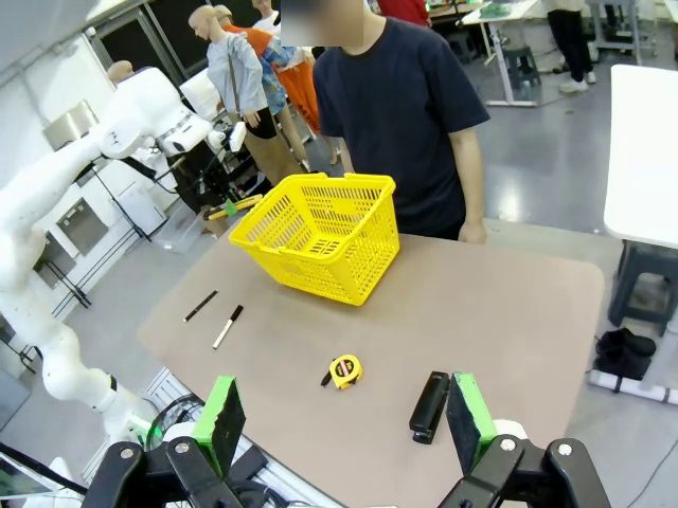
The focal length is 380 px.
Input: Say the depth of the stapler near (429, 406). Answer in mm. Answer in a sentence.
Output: Relative to the camera, the stapler near (429, 406) sits at a depth of 564 millimeters.
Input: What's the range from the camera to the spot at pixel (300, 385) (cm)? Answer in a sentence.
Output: The distance between the lens and the spot at pixel (300, 385) is 74.1 centimeters.
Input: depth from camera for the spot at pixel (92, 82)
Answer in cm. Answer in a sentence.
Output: Relative to the camera, the spot at pixel (92, 82) sits at a depth of 320.1 centimeters.
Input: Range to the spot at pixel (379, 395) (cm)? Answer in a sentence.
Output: The spot at pixel (379, 395) has a depth from the camera of 65.9 centimeters.
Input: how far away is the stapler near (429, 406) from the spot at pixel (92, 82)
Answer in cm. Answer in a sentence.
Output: The spot at pixel (92, 82) and the stapler near (429, 406) are 442.5 centimeters apart.
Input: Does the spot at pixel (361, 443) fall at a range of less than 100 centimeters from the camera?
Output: yep
